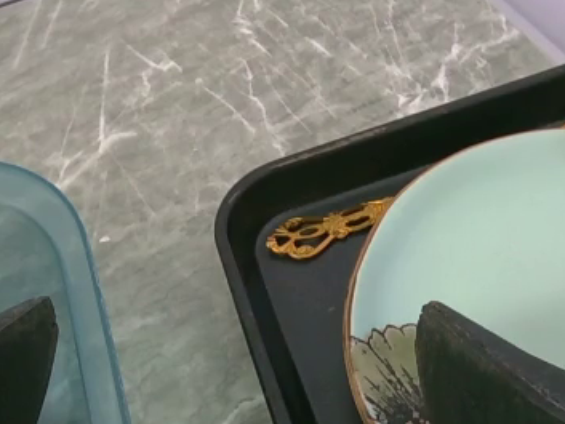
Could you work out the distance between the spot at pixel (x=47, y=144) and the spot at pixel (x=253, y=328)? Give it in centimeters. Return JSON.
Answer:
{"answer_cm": 20.3}
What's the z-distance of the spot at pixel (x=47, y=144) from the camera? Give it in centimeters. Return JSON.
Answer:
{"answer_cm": 37.6}
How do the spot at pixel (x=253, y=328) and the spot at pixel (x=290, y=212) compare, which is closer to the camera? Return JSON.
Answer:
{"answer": "spot at pixel (x=253, y=328)"}
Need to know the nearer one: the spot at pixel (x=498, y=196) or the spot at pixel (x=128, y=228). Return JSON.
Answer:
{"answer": "spot at pixel (x=498, y=196)"}
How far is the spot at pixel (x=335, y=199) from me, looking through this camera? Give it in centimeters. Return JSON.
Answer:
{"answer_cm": 31.4}
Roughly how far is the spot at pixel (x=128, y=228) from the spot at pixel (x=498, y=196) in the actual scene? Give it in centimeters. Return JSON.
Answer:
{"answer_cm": 18.0}
